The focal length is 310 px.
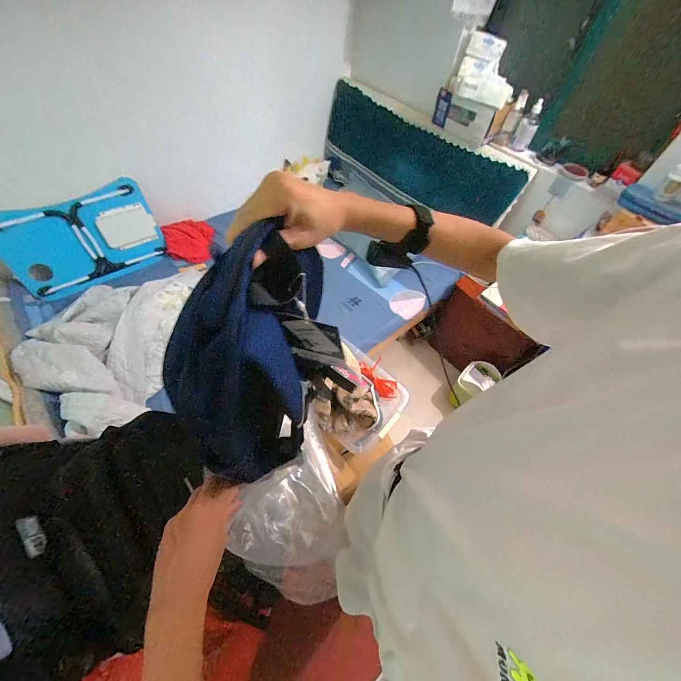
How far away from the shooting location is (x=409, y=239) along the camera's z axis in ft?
1.363

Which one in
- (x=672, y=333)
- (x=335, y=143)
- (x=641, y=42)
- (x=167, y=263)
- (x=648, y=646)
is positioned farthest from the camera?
(x=335, y=143)

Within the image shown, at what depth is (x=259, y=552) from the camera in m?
0.499

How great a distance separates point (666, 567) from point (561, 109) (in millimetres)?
1624

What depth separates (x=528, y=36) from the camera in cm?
120.4

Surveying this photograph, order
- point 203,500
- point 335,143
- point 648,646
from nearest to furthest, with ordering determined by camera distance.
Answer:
point 648,646, point 203,500, point 335,143

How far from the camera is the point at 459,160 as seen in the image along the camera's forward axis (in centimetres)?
148.0

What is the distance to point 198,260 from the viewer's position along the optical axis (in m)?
1.697

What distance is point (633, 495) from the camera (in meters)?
0.166

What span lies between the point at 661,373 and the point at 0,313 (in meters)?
1.757

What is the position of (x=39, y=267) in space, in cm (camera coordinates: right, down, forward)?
(-130.5, -31.6, 134.3)

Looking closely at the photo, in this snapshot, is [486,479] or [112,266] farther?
[112,266]

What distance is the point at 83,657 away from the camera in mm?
369

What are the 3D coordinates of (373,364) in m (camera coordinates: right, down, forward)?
(0.098, 0.070, 0.921)

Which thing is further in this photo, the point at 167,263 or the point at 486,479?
the point at 167,263

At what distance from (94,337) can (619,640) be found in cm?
143.9

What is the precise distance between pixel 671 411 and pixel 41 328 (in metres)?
1.684

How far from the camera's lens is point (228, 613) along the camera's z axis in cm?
60.3

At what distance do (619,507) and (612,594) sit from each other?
0.138ft

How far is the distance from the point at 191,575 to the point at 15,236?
1.639 metres

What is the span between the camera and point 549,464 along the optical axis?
8.96 inches

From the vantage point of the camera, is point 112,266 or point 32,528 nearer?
point 32,528

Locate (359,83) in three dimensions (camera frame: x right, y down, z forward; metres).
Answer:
(0.105, -1.391, 1.673)
